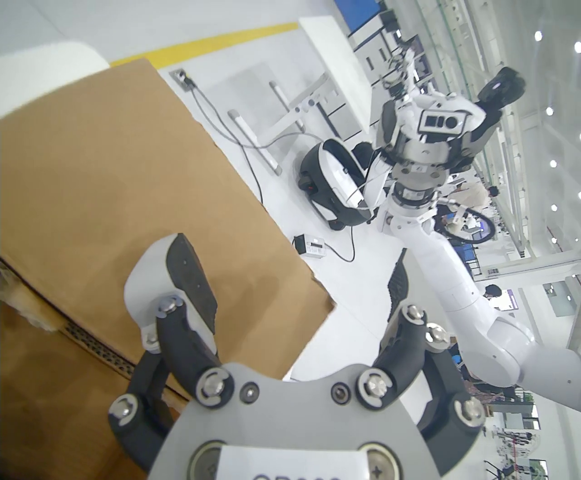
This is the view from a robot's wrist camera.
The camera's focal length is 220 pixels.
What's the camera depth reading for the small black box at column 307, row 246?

Roughly 1.47 m.

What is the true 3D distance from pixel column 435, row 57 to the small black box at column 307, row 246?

Roughly 7.76 m.

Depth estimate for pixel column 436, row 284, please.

Roughly 0.41 m.

